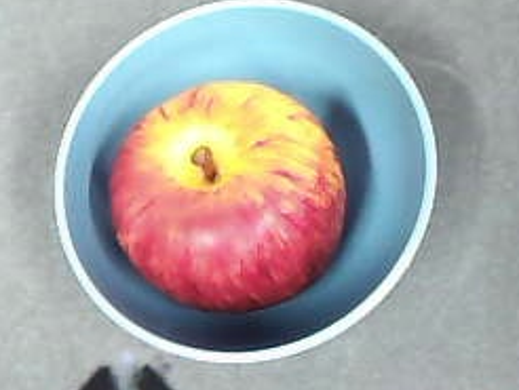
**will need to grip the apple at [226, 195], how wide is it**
about 2.9 inches

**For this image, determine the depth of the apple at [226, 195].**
about 11.2 inches

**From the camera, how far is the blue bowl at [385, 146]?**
about 12.2 inches

